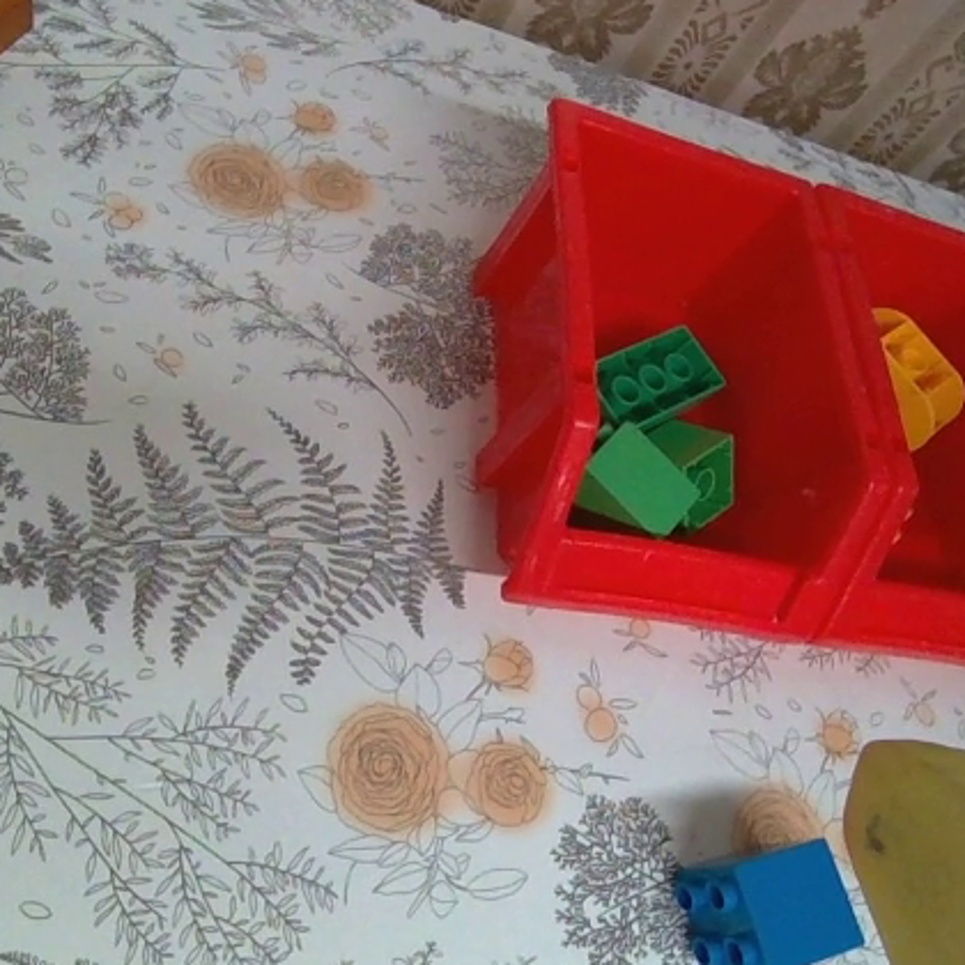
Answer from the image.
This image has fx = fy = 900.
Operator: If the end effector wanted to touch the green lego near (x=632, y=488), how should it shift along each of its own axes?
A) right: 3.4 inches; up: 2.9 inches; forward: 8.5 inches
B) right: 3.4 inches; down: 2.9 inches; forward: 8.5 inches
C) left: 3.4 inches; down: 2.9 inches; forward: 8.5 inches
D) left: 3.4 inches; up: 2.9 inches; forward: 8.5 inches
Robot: B
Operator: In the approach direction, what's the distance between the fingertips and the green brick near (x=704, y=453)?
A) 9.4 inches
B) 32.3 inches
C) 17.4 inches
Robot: A
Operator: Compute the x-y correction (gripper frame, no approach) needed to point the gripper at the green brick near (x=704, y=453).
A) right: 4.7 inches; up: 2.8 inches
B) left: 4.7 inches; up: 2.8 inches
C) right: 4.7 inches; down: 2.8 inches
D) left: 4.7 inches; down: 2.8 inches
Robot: C
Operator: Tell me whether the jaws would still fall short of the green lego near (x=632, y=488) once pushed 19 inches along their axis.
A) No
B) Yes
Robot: A
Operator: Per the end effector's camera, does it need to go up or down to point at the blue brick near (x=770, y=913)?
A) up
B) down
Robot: B
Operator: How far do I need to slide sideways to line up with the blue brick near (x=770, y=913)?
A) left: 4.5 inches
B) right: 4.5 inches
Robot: B
